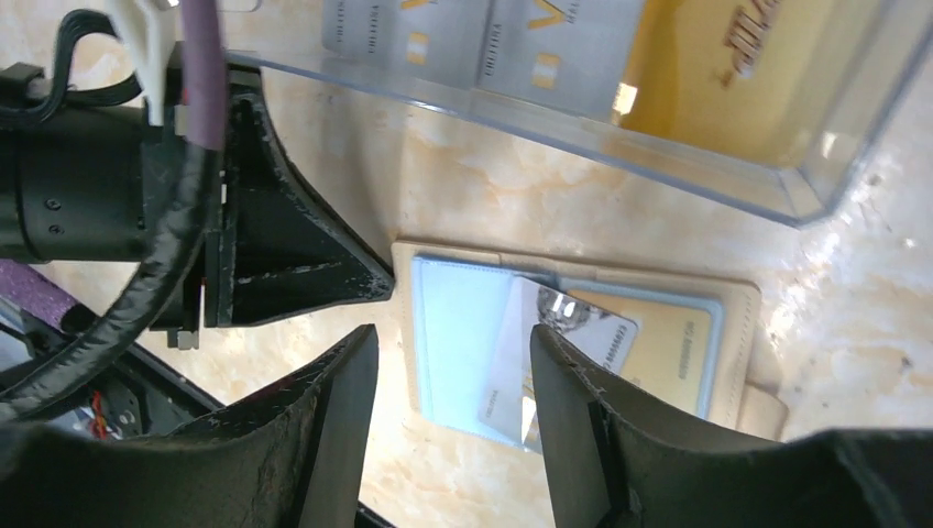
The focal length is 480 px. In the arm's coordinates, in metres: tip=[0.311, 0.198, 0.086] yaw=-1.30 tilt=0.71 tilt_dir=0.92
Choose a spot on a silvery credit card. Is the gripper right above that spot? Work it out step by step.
Silvery credit card: at (558, 41)
Where the gripper would land: (532, 268)
Gap right in the picture: about 0.011 m
Gap up in the picture: about 0.089 m
Picture right, in the arm's axes = (cos(yaw), sin(yaw)) = (cos(-1.30), sin(-1.30)) = (0.267, -0.964)
Picture up, in the arm's axes = (-sin(yaw), cos(yaw)) = (0.964, 0.267)
Move = gap right * picture right + gap up * picture up = 0.011 * (0.267, -0.964) + 0.089 * (0.964, 0.267) = (0.089, 0.013) m
New position = tip + move = (0.311, 0.198) + (0.089, 0.013) = (0.400, 0.211) m
Distance to move = sqrt(0.089^2 + 0.013^2) = 0.090 m
Lined up (within 0.02 m)? 0.090 >= 0.02, so no
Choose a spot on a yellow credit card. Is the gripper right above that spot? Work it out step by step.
Yellow credit card: at (662, 367)
Where the gripper would land: (532, 268)
Gap right in the picture: about 0.059 m
Gap up in the picture: about -0.035 m
Picture right, in the arm's axes = (cos(yaw), sin(yaw)) = (cos(-1.30), sin(-1.30)) = (0.267, -0.964)
Picture up, in the arm's axes = (-sin(yaw), cos(yaw)) = (0.964, 0.267)
Move = gap right * picture right + gap up * picture up = 0.059 * (0.267, -0.964) + (-0.035) * (0.964, 0.267) = (-0.018, -0.066) m
New position = tip + move = (0.311, 0.198) + (-0.018, -0.066) = (0.293, 0.132) m
Distance to move = sqrt((-0.018)^2 + (-0.066)^2) = 0.068 m
Lined up (within 0.02 m)? 0.068 >= 0.02, so no
